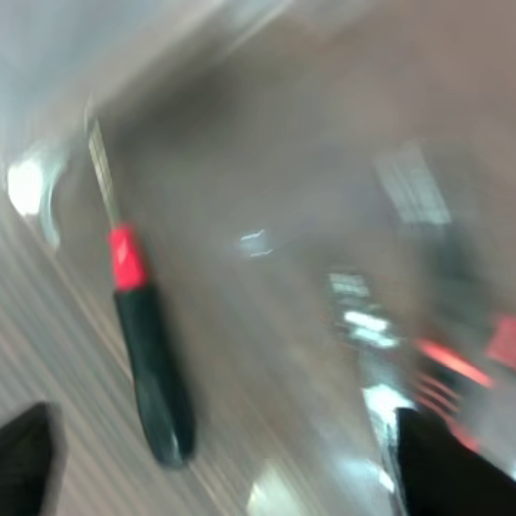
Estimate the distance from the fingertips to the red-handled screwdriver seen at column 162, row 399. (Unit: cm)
9.1 cm.

